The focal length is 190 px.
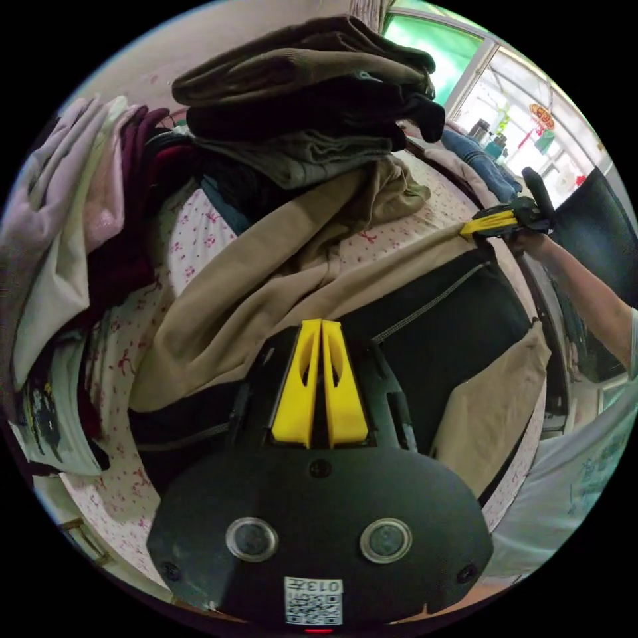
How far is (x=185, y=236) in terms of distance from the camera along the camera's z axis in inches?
8.69

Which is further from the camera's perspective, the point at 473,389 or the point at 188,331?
the point at 473,389

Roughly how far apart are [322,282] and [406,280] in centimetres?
13.1

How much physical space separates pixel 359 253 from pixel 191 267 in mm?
241

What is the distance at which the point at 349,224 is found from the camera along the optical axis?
0.236 metres

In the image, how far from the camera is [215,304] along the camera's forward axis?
6.34 inches

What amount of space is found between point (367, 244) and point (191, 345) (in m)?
0.270

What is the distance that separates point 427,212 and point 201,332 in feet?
1.586

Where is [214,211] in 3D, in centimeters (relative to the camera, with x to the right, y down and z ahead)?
(-17.3, -18.1, 24.1)

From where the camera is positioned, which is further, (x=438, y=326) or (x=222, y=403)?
(x=438, y=326)

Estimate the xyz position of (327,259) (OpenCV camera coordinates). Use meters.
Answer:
(0.008, -0.081, 0.229)

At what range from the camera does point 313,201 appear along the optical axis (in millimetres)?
202

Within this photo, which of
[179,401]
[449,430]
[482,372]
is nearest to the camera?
[179,401]

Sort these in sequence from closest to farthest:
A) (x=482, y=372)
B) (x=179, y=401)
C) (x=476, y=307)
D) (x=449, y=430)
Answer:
(x=179, y=401)
(x=449, y=430)
(x=482, y=372)
(x=476, y=307)

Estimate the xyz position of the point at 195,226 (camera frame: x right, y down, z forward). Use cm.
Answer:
(-19.5, -15.1, 22.9)

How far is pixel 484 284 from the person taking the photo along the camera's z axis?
0.295m

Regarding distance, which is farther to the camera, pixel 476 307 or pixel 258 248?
pixel 476 307

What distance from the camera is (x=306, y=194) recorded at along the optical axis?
0.662 feet

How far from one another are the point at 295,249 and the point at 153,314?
0.662 feet

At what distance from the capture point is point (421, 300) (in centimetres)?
24.4

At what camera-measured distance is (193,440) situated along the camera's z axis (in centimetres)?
13.9

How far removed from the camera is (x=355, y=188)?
0.217 meters

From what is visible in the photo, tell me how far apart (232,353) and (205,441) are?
0.328 feet
